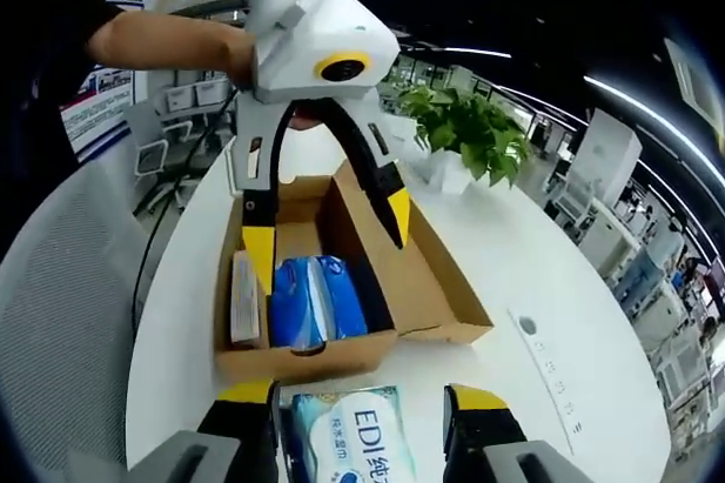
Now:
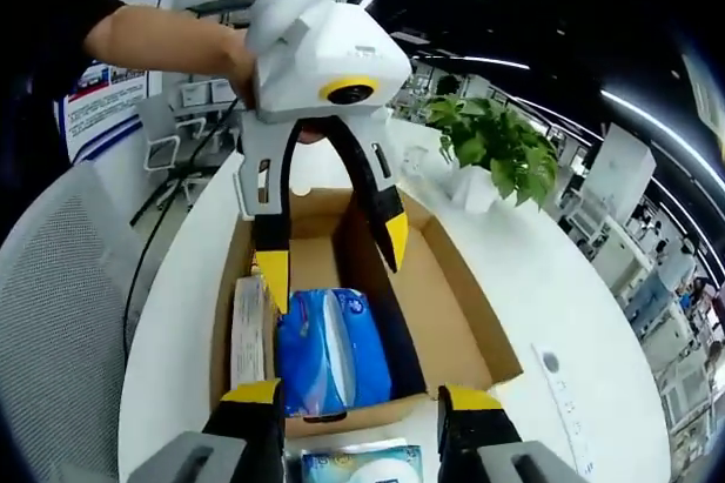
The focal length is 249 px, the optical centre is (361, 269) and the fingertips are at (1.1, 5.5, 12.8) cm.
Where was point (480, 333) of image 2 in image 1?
[448, 288]
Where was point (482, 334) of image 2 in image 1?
[450, 289]
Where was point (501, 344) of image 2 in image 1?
[469, 299]
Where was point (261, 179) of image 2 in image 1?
[252, 158]
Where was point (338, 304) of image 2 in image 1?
[321, 267]
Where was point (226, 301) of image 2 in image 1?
[225, 271]
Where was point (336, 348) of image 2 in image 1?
[318, 300]
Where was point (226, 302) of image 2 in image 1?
[225, 272]
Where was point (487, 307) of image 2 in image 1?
[455, 268]
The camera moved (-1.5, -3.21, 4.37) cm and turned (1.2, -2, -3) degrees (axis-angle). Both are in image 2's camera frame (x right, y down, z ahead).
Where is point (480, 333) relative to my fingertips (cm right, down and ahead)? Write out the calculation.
In image 1: (448, 288)
Lens distortion: too large to triangulate
Depth by eye ≈ 29.0 cm
Right of the camera ≈ 15.3 cm
Down from the camera ≈ 8.3 cm
Offset = (right, down, depth) - fingertips = (15.3, 8.3, 29.0) - (1.1, 5.5, 12.8) = (14.2, 2.8, 16.2) cm
Would closing now pinch that exact spot? no
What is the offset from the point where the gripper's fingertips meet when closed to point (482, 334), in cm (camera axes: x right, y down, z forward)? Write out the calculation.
In image 1: (450, 289)
Lens distortion: too large to triangulate
Depth by eye ≈ 28.6 cm
Right of the camera ≈ 15.5 cm
Down from the camera ≈ 8.4 cm
Offset = (right, down, depth) - fingertips = (15.5, 8.4, 28.6) - (1.1, 5.5, 12.8) = (14.4, 2.9, 15.8) cm
Would closing now pinch that exact spot? no
